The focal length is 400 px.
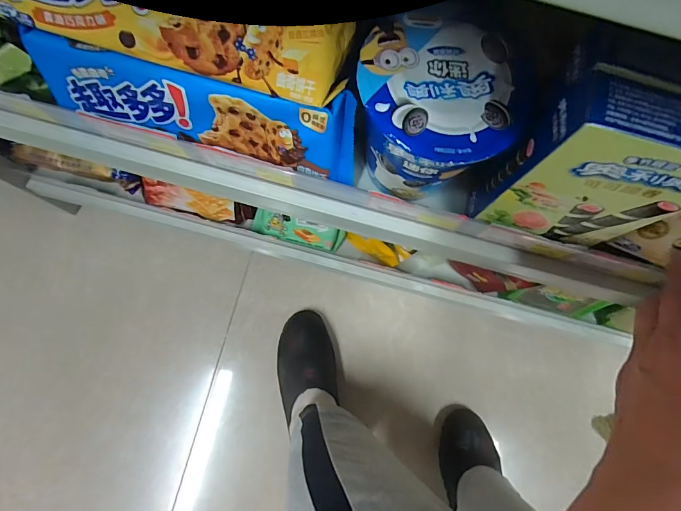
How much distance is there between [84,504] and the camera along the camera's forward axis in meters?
0.649

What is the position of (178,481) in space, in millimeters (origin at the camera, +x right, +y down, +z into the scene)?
(-258, 360, 643)

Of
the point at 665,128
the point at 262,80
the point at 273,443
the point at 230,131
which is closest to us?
the point at 665,128

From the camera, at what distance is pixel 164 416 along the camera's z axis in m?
0.660

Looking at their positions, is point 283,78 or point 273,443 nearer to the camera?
point 283,78

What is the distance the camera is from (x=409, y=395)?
2.221 feet

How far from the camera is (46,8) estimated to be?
233 mm

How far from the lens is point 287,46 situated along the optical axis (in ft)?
0.731

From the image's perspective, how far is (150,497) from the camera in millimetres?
636

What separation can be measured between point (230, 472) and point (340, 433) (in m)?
0.310

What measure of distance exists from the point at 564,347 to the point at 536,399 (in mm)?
97

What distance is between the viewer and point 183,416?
0.659 meters

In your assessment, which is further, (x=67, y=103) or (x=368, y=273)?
(x=368, y=273)

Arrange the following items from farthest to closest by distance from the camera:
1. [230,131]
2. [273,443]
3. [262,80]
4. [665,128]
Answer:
1. [273,443]
2. [230,131]
3. [262,80]
4. [665,128]

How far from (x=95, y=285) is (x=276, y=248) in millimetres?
334

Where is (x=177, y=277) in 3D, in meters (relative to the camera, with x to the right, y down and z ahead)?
(-0.271, 0.036, 0.674)

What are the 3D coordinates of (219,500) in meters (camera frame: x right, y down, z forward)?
(-0.194, 0.394, 0.648)

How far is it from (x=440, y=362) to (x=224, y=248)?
1.366ft

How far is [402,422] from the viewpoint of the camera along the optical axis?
668 mm

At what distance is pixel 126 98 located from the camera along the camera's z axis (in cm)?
27.4

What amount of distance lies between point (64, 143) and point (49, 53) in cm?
7.7

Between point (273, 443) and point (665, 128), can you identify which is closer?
point (665, 128)

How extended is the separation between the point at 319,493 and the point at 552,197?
280 millimetres
